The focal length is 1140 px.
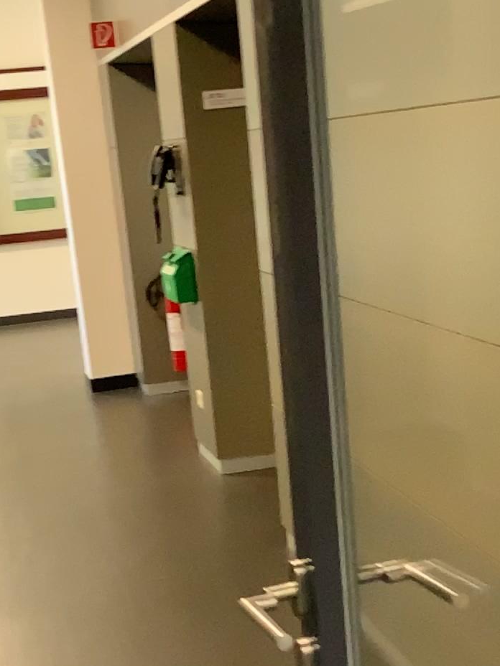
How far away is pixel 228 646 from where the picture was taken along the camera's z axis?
361cm

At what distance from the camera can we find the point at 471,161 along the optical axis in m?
2.48

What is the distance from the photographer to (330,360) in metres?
1.28

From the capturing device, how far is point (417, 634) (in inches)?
124

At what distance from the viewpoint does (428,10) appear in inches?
101

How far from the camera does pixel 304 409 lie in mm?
1282

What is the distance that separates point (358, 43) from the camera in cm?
293

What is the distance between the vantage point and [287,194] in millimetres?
1251
